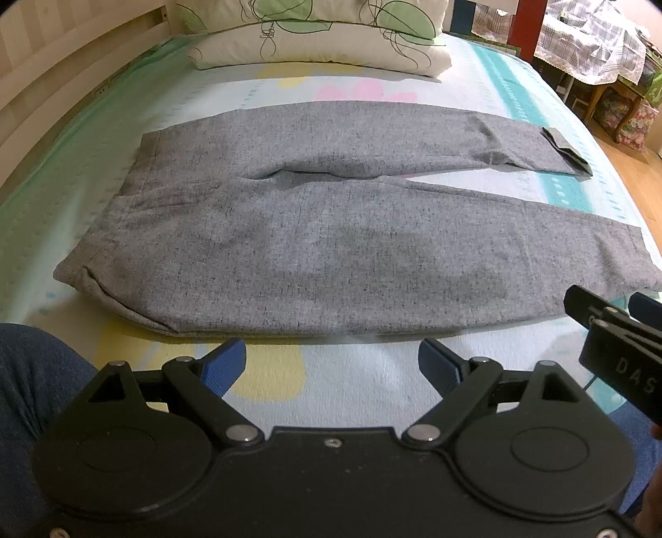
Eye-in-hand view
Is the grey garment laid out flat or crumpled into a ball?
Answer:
It is laid out mostly flat, with one leg end folded back.
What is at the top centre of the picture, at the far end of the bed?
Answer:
Pillows with a green leaf pattern
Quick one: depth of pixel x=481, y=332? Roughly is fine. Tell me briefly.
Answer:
11 inches from the camera.
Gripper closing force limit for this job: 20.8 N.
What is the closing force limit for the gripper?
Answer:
20.8 N
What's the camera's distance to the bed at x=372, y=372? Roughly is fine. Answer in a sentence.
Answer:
The camera is 10 inches from the bed at x=372, y=372.
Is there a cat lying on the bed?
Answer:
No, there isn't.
